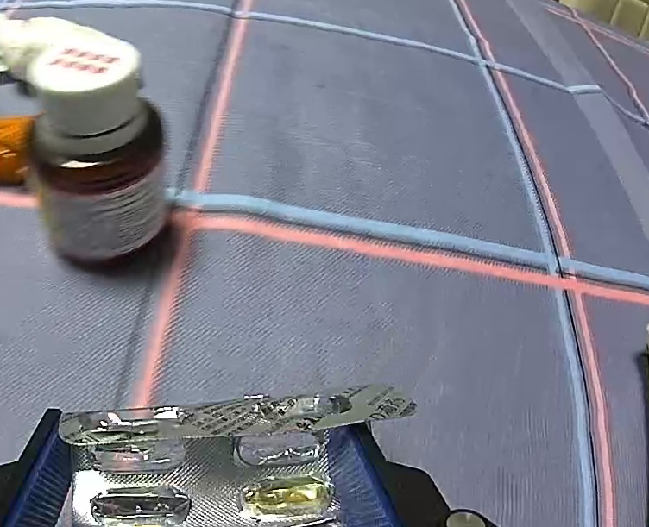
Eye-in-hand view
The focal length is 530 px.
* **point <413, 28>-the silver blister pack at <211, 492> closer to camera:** the silver blister pack at <211, 492>
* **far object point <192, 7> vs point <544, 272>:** point <192, 7>
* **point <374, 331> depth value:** 176 mm
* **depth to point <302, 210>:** 202 mm
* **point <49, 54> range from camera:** 125 mm
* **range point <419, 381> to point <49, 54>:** 149 mm
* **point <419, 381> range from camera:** 168 mm
